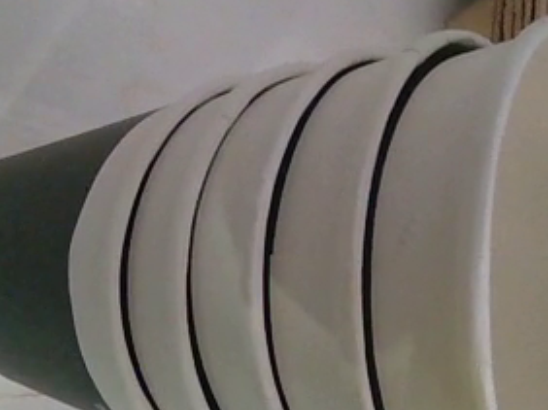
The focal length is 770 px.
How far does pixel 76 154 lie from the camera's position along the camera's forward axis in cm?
16.9

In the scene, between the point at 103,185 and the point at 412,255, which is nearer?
the point at 412,255

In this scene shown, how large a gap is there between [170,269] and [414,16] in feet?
1.152

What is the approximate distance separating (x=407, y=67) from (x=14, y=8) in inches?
6.55

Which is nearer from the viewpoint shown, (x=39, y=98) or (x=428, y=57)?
(x=428, y=57)

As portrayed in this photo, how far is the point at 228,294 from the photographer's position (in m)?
0.117

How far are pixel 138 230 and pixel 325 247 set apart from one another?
1.59 inches

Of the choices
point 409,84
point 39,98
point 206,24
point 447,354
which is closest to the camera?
point 447,354

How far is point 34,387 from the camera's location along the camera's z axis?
0.186 metres

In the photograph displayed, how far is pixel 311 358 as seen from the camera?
111 mm

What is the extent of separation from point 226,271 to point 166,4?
19.9 centimetres

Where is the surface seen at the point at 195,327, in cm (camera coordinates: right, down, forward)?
(-1.3, 2.0, 12.4)

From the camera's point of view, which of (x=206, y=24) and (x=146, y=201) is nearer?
(x=146, y=201)

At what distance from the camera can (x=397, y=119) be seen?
0.112 m

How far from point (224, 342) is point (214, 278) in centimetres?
1.0

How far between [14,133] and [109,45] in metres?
0.052

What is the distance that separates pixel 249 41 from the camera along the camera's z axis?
32.9 cm

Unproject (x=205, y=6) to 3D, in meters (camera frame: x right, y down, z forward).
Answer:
(-0.028, -0.080, 0.308)

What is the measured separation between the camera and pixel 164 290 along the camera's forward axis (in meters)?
0.126

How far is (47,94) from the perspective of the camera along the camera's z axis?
25.0cm

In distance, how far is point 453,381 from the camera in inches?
3.80

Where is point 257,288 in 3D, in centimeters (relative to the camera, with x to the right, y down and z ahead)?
(-0.3, 1.2, 11.4)

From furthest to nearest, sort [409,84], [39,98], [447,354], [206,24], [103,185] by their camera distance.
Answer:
[206,24]
[39,98]
[103,185]
[409,84]
[447,354]
